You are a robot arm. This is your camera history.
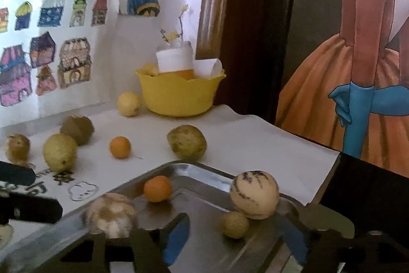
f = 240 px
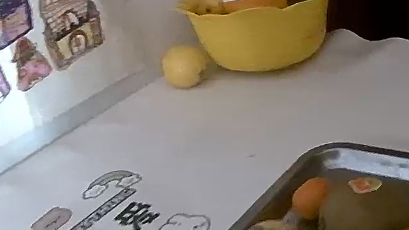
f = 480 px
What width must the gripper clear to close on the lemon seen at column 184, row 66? I'd estimate 60 mm.
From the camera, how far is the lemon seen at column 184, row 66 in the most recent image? 595 mm.
